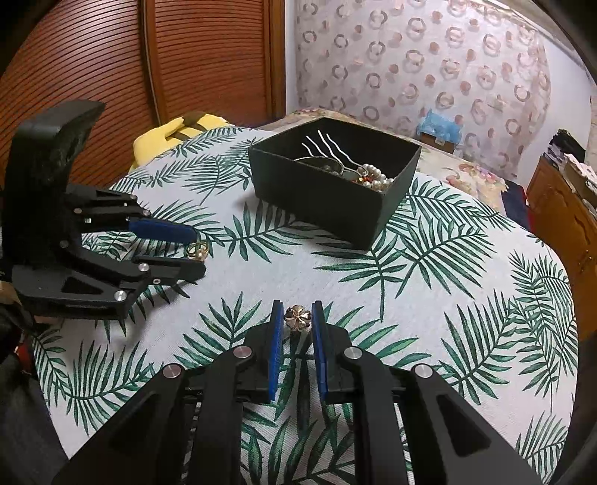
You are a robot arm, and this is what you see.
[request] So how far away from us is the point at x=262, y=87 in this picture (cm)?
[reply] 105.7cm
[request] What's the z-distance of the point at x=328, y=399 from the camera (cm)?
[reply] 6.7cm
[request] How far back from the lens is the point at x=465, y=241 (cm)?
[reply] 18.5cm
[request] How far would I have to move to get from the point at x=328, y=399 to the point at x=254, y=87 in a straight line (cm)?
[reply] 136.2cm
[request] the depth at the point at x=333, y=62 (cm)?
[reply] 151.7cm
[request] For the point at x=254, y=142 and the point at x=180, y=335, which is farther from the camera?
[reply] The point at x=254, y=142
